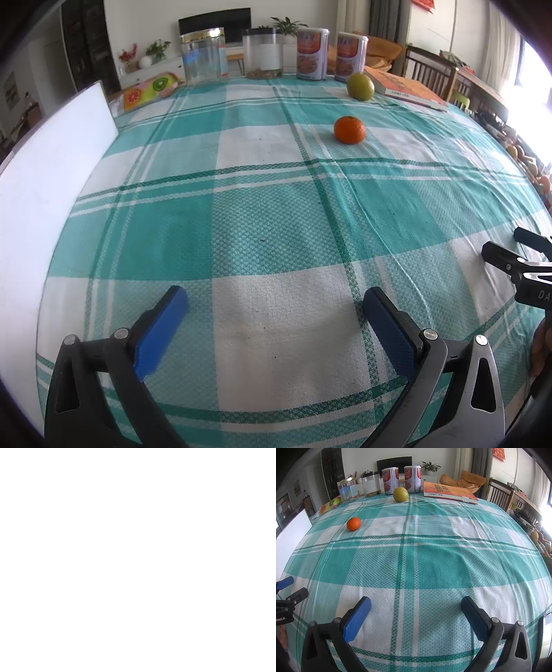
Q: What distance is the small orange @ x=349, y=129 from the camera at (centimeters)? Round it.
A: Approx. 19 cm
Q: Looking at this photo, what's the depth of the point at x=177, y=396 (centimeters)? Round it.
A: Approx. 8 cm
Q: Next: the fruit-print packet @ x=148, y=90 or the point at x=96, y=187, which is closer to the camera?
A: The point at x=96, y=187
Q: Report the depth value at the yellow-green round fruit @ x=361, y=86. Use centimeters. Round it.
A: Approx. 27 cm
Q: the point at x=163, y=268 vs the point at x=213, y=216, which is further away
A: The point at x=213, y=216
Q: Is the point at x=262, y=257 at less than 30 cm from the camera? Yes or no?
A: Yes
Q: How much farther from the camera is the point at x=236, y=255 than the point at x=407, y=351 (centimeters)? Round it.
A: Approx. 7 cm
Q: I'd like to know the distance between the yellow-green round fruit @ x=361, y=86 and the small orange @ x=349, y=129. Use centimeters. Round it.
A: Approx. 17 cm
